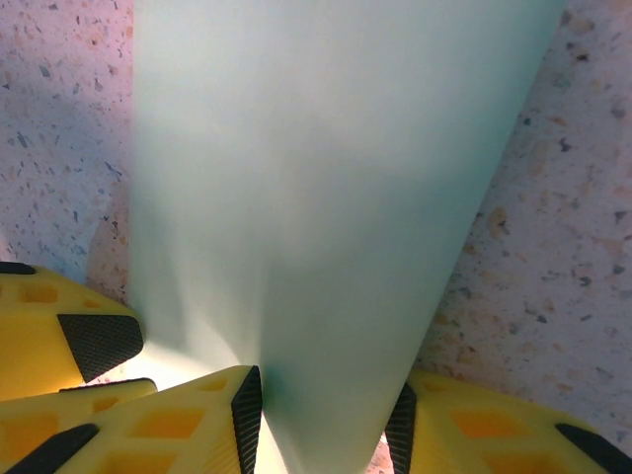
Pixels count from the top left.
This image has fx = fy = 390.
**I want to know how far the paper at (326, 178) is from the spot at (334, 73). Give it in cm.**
2.0

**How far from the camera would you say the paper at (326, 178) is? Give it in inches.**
3.2

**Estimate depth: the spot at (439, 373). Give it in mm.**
86

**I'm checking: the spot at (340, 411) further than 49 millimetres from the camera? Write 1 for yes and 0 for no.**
1

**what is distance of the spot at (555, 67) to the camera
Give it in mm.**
61

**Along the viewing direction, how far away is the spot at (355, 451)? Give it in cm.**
9.2

